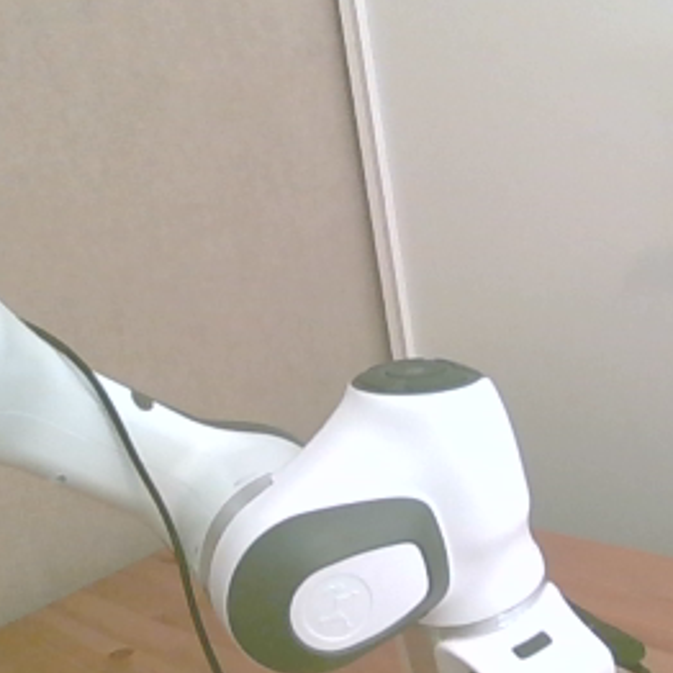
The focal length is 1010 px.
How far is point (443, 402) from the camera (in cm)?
49.7
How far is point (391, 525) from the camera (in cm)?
47.6
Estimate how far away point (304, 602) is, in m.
0.46
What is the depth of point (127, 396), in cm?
53.3
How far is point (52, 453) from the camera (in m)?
0.51
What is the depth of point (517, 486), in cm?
52.5
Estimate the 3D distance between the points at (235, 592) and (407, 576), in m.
0.08
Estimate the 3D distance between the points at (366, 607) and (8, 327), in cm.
20.3
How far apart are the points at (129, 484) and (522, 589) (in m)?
0.22
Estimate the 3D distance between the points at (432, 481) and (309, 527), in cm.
6.7
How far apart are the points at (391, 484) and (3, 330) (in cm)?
18.6
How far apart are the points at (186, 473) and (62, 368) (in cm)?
9.1
